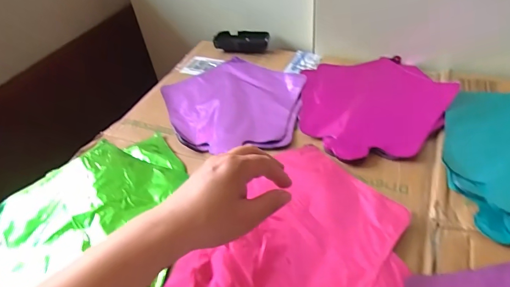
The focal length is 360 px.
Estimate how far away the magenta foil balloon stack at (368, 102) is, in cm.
52.7
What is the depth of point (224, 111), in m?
0.57
